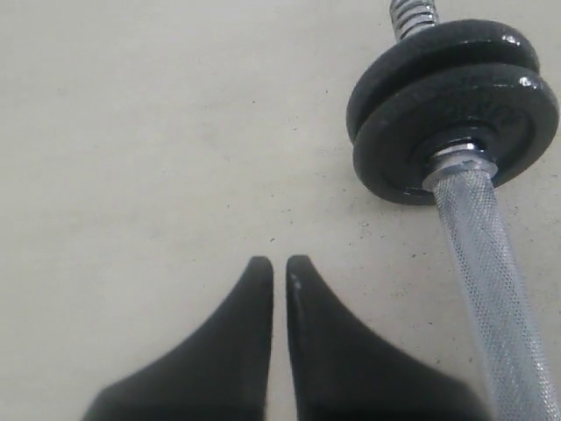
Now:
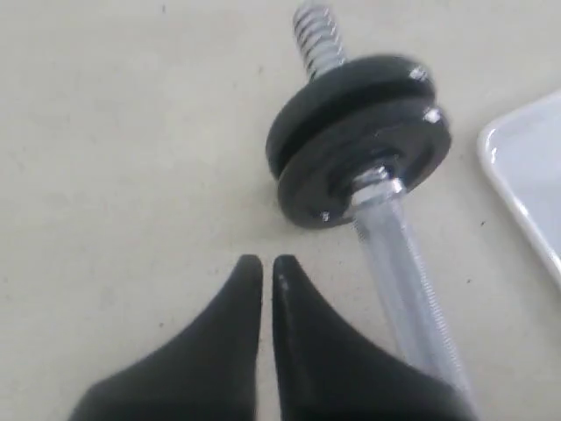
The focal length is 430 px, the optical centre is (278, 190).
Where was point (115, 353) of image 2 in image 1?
[368, 272]
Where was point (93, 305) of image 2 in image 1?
[348, 232]
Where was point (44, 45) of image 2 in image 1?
[302, 21]
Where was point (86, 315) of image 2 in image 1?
[343, 239]
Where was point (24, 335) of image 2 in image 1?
[296, 249]
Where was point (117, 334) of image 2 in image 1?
[368, 257]
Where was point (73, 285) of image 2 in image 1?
[331, 214]
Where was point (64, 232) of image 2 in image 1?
[323, 172]
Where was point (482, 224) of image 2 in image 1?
out of view
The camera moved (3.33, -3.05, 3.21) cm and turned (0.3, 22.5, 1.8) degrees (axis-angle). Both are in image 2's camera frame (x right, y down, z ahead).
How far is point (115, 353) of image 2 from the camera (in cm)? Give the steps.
Match in image 1: (368, 272)
Lens distortion: small
With the camera's turn undone = (368, 272) rotated by (-0.3, -22.5, -1.8) degrees = (200, 274)
Shift in x = 200 − 115 = 85 px
Pixels from centre = 200 − 278 = -78 px
Depth = (focal length × move right − pixels from centre × move ahead) ÷ shift = (430 × 3.33 − (-78) × 3.21) ÷ 85 = (1431.9 − (-250.38)) ÷ 85 = 1682.28 ÷ 85 = 19.8 cm
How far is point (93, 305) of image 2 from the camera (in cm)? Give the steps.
Match in image 1: (348, 232)
Lens distortion: small
With the camera's turn undone = (348, 232) rotated by (-0.3, -22.5, -1.8) degrees = (178, 235)
Shift in x = 178 − 93 = 85 px
Pixels from centre = 178 − 278 = -100 px
Depth = (focal length × move right − pixels from centre × move ahead) ÷ shift = (430 × 3.33 − (-100) × 3.21) ÷ 85 = (1431.9 − (-321)) ÷ 85 = 1752.9 ÷ 85 = 20.6 cm
